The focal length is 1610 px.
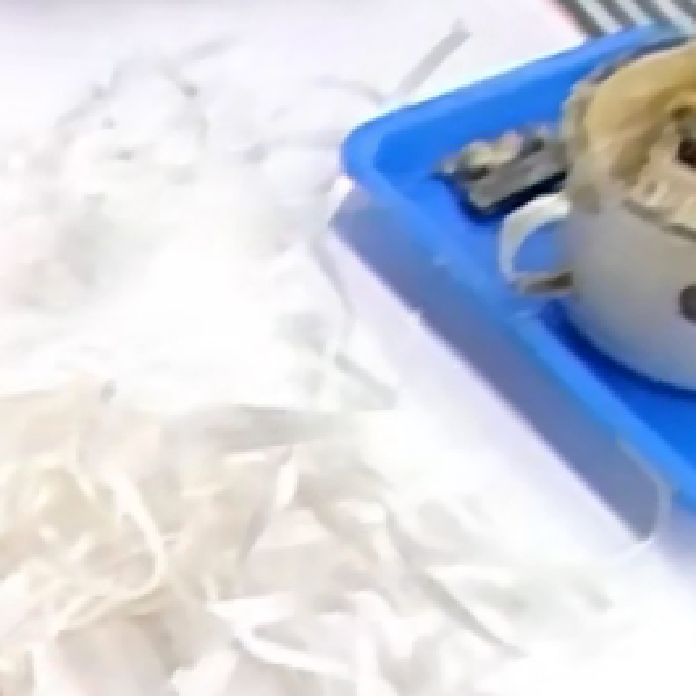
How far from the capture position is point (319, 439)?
0.538 m

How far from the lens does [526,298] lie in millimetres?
705

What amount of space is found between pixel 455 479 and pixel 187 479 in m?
0.095

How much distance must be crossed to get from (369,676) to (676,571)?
156mm

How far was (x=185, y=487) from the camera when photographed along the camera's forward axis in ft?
1.874

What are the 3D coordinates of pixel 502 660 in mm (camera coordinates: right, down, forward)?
(53, 107, 552)

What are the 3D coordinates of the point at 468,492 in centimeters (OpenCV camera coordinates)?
(4.2, 5.1, 57.5)

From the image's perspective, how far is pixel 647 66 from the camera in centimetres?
73.0

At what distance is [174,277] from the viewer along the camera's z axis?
645 mm

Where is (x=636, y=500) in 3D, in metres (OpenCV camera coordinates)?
(0.118, 0.063, 0.677)

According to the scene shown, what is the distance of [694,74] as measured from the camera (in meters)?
0.725

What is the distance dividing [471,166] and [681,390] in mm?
168

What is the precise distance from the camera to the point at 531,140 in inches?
31.41

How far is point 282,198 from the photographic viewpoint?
2.468 feet

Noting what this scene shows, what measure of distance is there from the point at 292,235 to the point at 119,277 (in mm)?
135

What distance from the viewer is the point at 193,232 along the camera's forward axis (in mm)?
716
